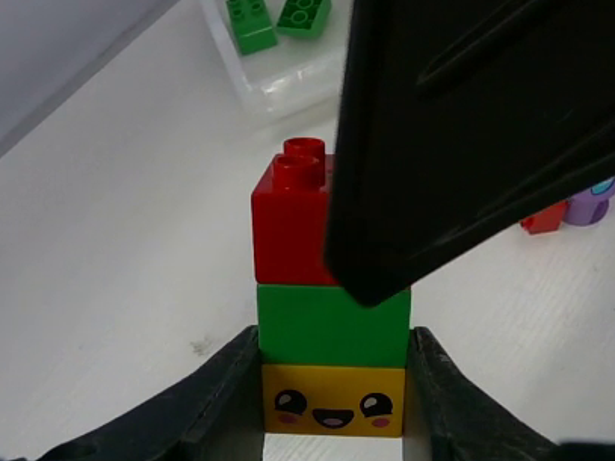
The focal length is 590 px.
the spot at pixel x=609, y=374 depth (centimeters): 32.9
the spot at pixel x=378, y=260 distance from lens (centimeters): 9.3
the spot at pixel x=435, y=150 depth (centimeters): 8.4
farther object (the spot at pixel x=383, y=396 | the spot at pixel x=511, y=297): spot at pixel x=511, y=297
the spot at pixel x=236, y=345 depth (centimeters): 13.0
the spot at pixel x=528, y=387 observed depth (centimeters): 33.5
